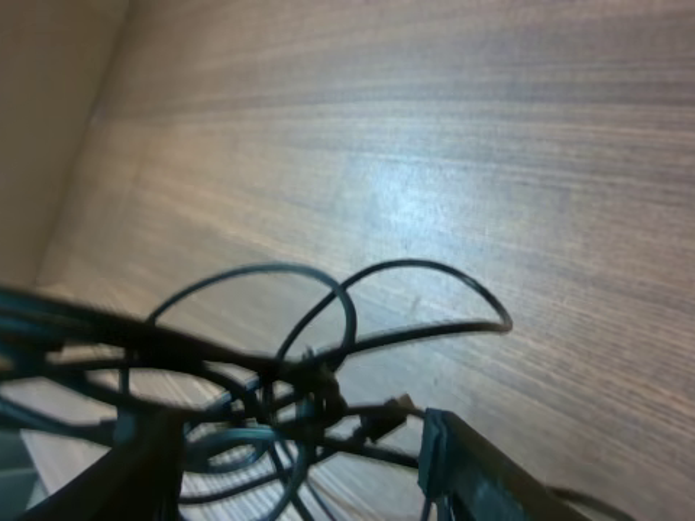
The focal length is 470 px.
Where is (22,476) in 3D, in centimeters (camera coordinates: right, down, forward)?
(-167.1, 111.5, 226.6)

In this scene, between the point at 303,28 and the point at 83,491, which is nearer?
the point at 83,491

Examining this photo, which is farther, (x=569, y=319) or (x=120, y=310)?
(x=120, y=310)

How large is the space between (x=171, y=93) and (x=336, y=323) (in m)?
0.435

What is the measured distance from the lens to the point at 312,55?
443 mm

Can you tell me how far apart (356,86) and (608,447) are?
310 mm

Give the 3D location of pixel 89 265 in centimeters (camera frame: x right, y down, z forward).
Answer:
(-37.9, 0.7, 65.7)

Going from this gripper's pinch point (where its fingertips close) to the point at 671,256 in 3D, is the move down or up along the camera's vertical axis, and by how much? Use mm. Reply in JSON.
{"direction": "up", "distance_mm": 36}

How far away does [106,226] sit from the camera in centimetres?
64.9

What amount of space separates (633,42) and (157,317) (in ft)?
1.582

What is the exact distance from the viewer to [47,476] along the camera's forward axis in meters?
0.605

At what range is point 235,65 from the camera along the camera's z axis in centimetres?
52.4

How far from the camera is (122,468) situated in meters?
0.064

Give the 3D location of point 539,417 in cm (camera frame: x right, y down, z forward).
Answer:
(10.2, 8.4, 26.0)

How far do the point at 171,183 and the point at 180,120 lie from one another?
0.273ft

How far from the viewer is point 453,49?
34.5 cm

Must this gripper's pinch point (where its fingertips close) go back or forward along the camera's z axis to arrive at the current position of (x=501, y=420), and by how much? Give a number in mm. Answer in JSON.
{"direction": "forward", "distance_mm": 176}

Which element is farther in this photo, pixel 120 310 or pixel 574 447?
pixel 120 310

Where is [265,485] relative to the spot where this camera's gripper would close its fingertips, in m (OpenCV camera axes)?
(-0.057, 0.143, 0.270)

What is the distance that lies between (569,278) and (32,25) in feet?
2.723

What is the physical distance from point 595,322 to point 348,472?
18.5 centimetres

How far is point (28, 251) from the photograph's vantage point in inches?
30.43

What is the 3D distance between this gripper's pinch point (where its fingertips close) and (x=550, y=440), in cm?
20.5

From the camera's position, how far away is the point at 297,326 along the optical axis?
1.245 feet

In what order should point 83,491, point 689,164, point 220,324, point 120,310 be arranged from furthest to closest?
point 120,310
point 220,324
point 689,164
point 83,491

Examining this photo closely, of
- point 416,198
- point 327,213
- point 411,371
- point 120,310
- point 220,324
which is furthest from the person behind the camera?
point 120,310

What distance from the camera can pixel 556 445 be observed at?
9.91 inches
